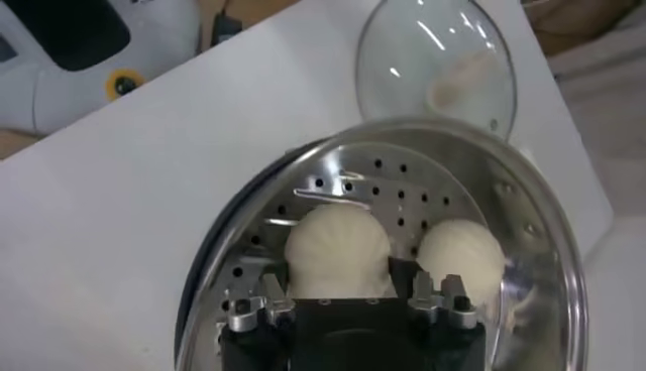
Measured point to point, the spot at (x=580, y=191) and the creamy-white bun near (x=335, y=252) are 0.591 m apart.
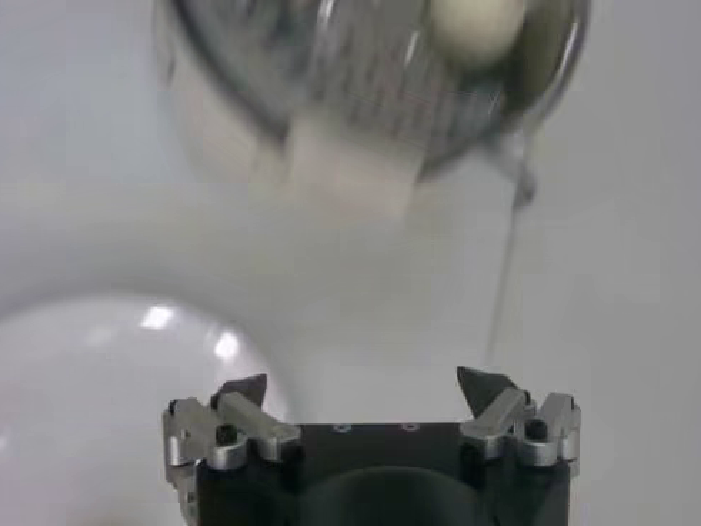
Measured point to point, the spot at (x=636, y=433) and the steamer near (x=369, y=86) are 0.620 m apart.
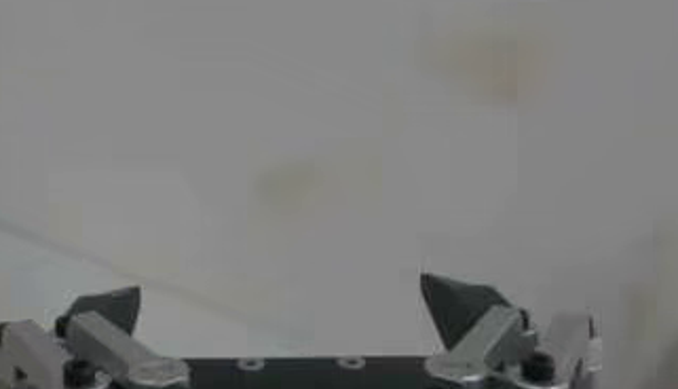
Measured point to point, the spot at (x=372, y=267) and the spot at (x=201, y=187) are 0.179 m apart.
